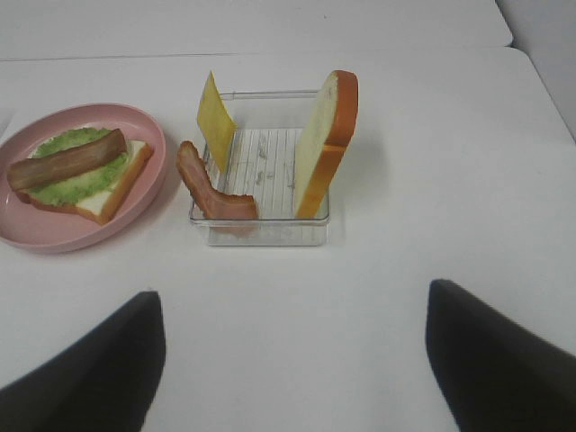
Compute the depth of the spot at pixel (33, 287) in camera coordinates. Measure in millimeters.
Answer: Around 433 mm
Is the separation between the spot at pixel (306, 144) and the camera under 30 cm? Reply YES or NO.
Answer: NO
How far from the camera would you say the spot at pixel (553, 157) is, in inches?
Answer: Around 19.5 in
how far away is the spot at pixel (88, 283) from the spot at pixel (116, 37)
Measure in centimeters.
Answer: Around 42.4 cm
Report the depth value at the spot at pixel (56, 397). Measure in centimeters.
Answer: Around 7.1 cm
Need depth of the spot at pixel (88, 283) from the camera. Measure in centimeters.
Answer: Around 43.3 cm
